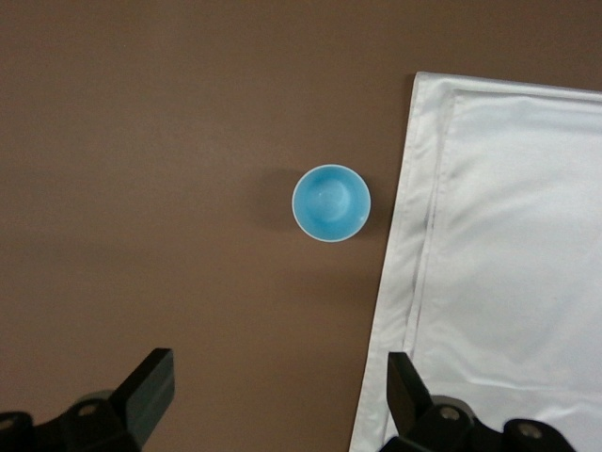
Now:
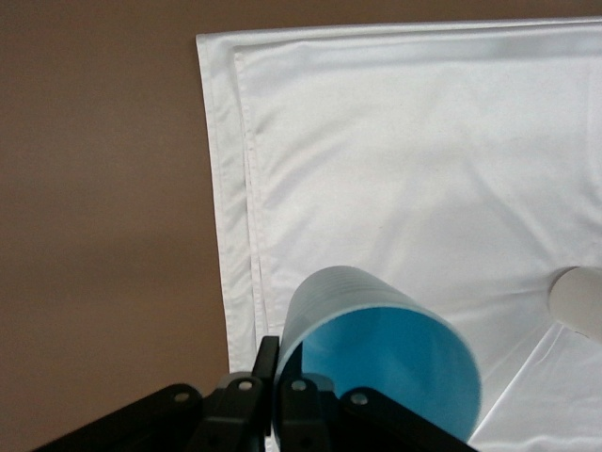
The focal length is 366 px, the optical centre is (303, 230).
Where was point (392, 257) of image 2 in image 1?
[559, 332]
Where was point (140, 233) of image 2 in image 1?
[305, 254]
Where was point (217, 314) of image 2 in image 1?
[360, 355]
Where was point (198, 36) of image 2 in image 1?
[419, 73]
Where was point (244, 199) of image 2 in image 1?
[421, 241]
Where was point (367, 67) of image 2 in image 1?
[578, 132]
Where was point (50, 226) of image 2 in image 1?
[217, 229]
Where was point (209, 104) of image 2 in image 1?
[410, 139]
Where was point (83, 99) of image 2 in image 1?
[287, 111]
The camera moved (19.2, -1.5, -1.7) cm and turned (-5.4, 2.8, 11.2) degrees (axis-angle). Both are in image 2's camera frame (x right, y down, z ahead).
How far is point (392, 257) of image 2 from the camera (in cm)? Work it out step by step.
Match in image 1: (559, 332)
Lens distortion: small
Corrected for the turn = (559, 332) rotated by (5.4, -2.8, -11.2) degrees = (541, 246)
Shift in x = 541 − 392 = 149 px
Pixels from centre = 541 − 303 = 238 px
Depth = (focal length × move right − pixels from centre × move ahead) / shift = (366 × 19.2 − 238 × (-1.7)) / 149 = (7027.2 − (-404.6)) / 149 = 7431.8 / 149 = 49.9 cm
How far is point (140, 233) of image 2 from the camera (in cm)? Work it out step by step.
Match in image 1: (305, 254)
Lens distortion: small
Corrected for the turn = (305, 254) rotated by (5.4, -2.8, -11.2) degrees = (288, 221)
Shift in x = 288 − 140 = 148 px
Pixels from centre = 288 − 303 = -15 px
Depth = (focal length × move right − pixels from centre × move ahead) / shift = (366 × 19.2 − (-15) × (-1.7)) / 148 = (7027.2 − 25.5) / 148 = 7001.7 / 148 = 47.3 cm
